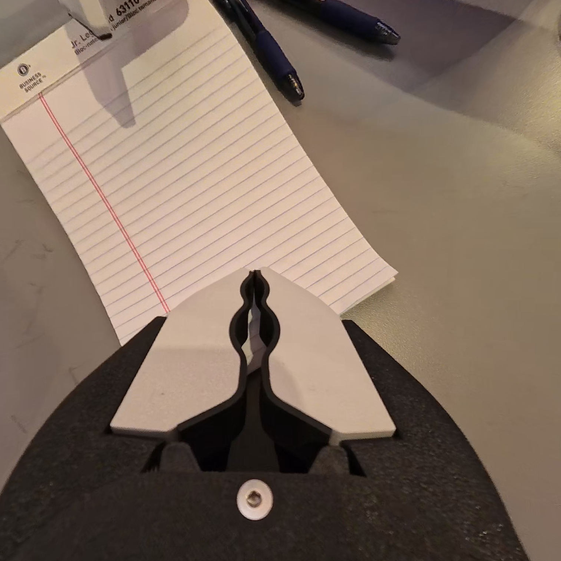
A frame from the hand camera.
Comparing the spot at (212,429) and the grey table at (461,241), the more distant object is the grey table at (461,241).
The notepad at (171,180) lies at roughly 0.168 meters from the camera.
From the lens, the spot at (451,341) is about 0.144 meters away.
